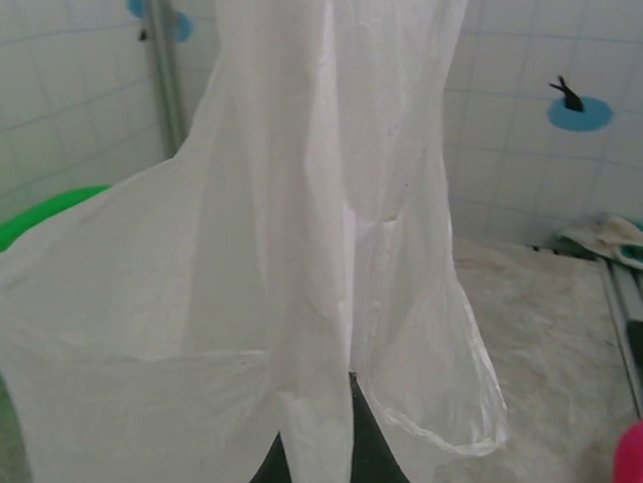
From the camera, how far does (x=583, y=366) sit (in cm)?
50.7

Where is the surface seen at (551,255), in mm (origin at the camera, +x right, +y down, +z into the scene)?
(337, 21, 684)

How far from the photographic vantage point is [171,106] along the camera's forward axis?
0.834m

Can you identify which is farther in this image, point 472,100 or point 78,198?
point 472,100

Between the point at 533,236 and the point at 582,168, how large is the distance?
134 mm

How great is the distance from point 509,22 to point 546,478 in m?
0.552

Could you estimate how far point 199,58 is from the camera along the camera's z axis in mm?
798

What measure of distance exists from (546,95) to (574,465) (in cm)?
48.4

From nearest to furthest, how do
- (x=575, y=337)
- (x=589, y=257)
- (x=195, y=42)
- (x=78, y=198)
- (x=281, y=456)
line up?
(x=281, y=456), (x=575, y=337), (x=78, y=198), (x=589, y=257), (x=195, y=42)

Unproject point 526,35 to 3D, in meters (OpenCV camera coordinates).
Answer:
(0.278, -0.279, 0.628)

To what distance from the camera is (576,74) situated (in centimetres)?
63.3

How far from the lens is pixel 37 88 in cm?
60.7

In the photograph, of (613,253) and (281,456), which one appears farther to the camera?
(613,253)

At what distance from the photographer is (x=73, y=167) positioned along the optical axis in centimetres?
68.5

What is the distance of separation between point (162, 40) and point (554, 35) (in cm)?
60.3

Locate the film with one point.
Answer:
(335, 223)

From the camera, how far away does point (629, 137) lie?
2.138 feet

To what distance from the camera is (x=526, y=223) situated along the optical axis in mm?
764
